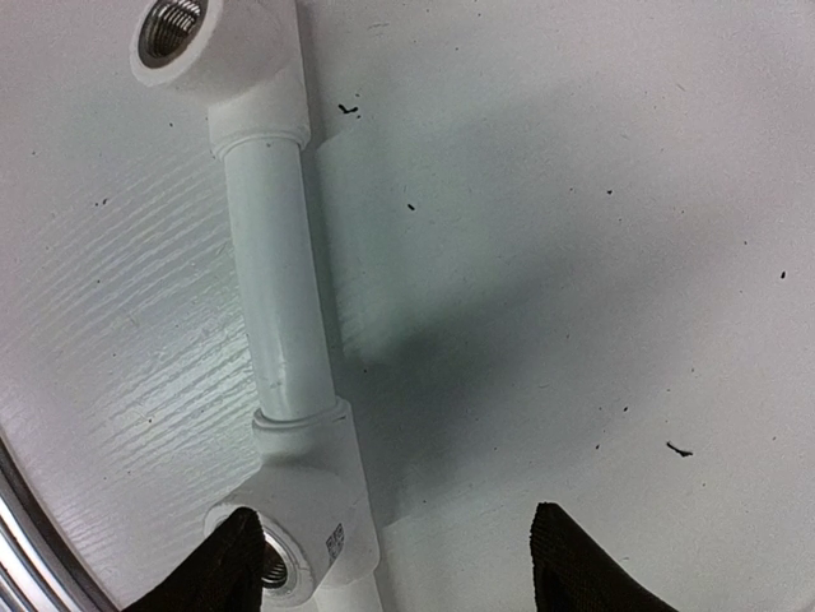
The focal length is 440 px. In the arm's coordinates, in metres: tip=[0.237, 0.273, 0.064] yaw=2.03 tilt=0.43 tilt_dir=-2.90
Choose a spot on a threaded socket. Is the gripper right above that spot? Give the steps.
Threaded socket: pixel (271, 561)
Going straight down, the gripper lands at: (386, 434)
Error right in the image ≈ -0.035 m
Error up in the image ≈ -0.016 m
Image right, in the arm's axes = (cos(yaw), sin(yaw)) = (cos(2.03), sin(2.03)) = (-0.443, 0.896)
Image up, in the arm's axes = (-sin(yaw), cos(yaw)) = (-0.896, -0.443)
Move = error right × image right + error up × image up = -0.035 × (-0.443, 0.896) + (-0.016) × (-0.896, -0.443) = (0.030, -0.024) m
New position = tip + move = (0.237, 0.273) + (0.030, -0.024) = (0.267, 0.249) m
Distance to move = √(0.030² + (-0.024)²) = 0.038 m
Lined up (within 0.02 m)? 0.038 ≥ 0.02, so no
